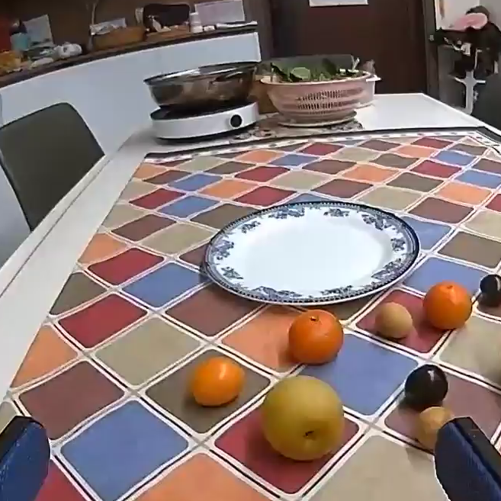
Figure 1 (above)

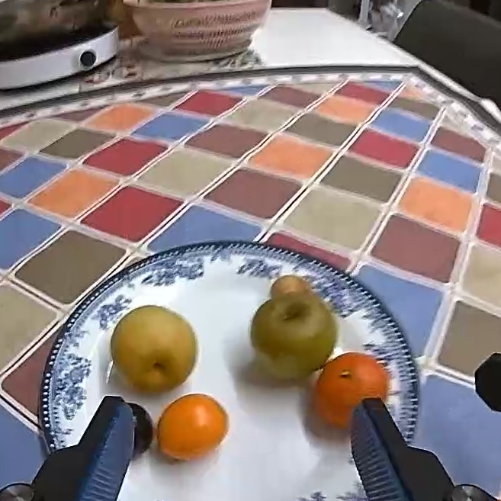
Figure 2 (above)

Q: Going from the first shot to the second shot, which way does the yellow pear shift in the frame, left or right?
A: left
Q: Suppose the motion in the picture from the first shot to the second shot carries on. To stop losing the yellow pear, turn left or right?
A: left
